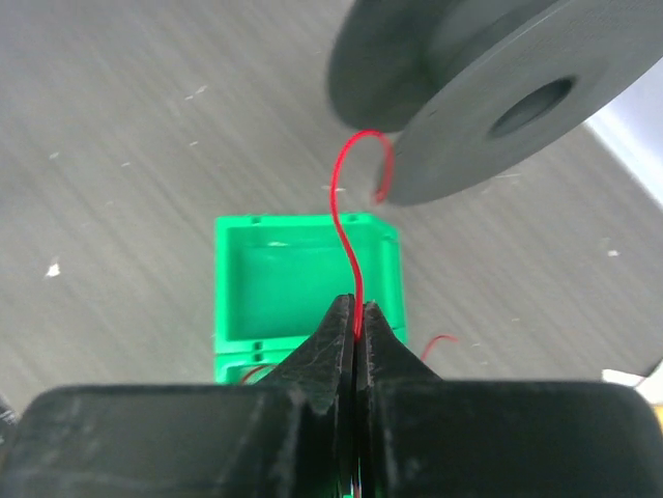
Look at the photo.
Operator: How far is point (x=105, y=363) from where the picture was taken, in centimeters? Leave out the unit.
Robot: 44.3
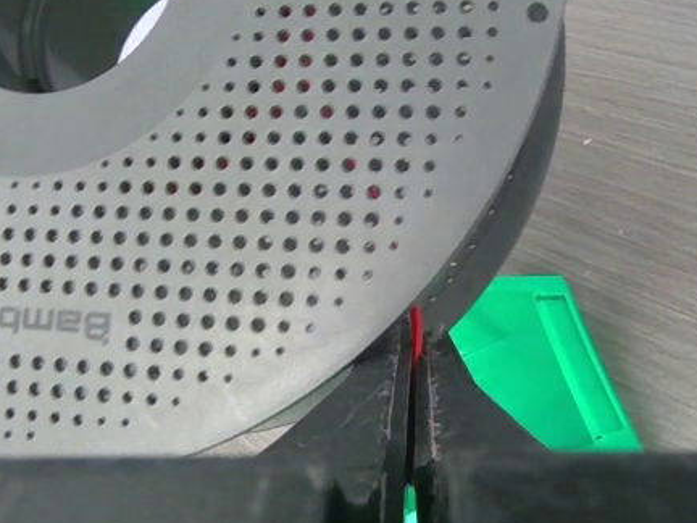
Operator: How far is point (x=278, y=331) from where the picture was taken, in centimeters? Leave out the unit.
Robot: 11.8
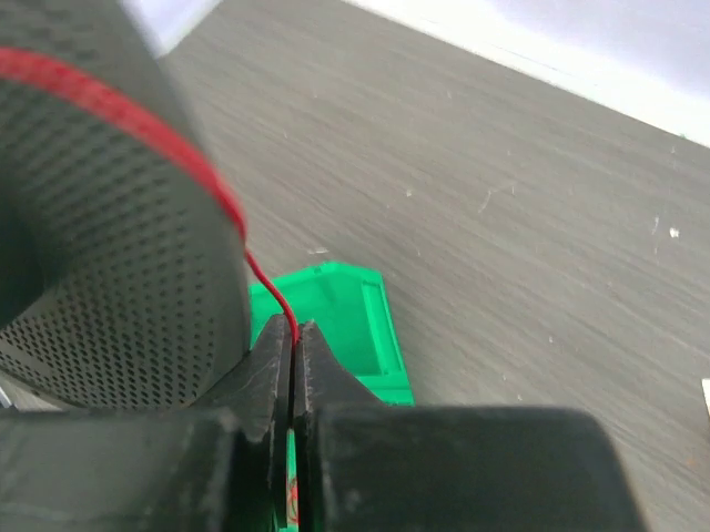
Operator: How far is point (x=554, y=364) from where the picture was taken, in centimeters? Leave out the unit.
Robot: 47.0
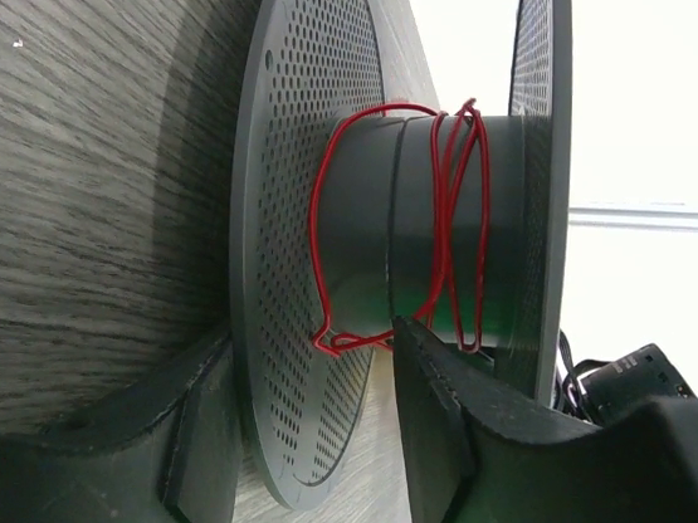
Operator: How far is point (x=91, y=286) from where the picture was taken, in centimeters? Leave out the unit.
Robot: 10.0
